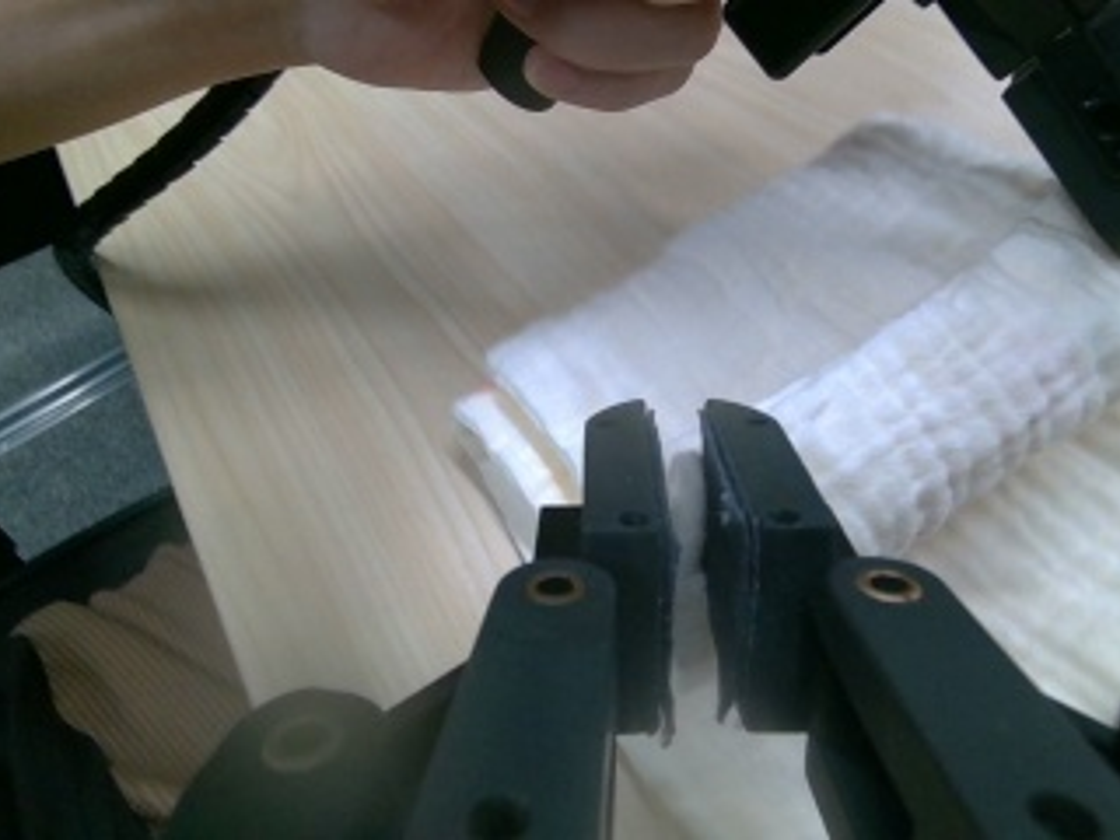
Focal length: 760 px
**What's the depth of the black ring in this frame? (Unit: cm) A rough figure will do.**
18 centimetres

